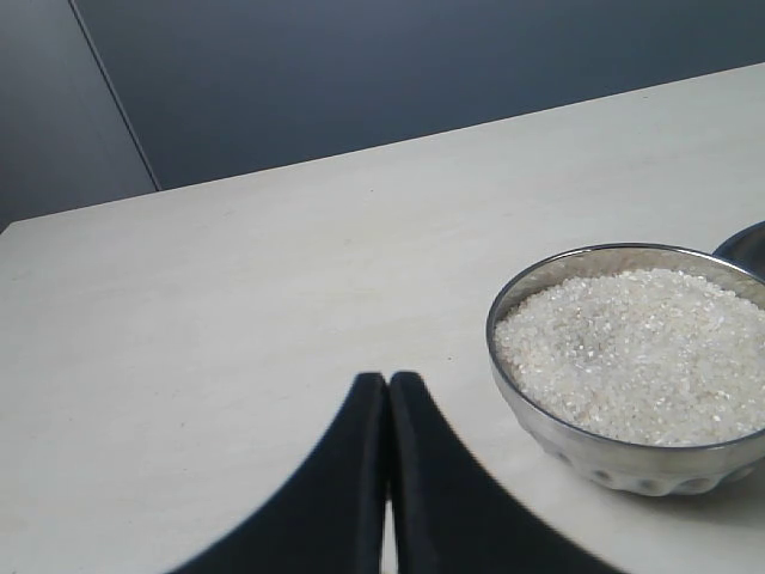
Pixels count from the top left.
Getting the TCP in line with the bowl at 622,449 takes 0.090 meters right and 0.074 meters down.
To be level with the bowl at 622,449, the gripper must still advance 0.085 meters.
